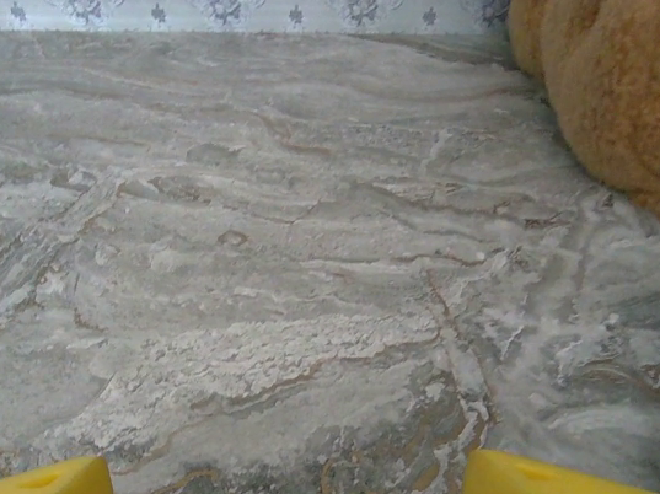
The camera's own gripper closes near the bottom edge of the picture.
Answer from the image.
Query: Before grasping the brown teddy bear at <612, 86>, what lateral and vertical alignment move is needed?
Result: Right 0.163 meters, up 0.065 meters
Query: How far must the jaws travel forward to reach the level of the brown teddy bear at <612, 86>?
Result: Approximately 0.186 meters
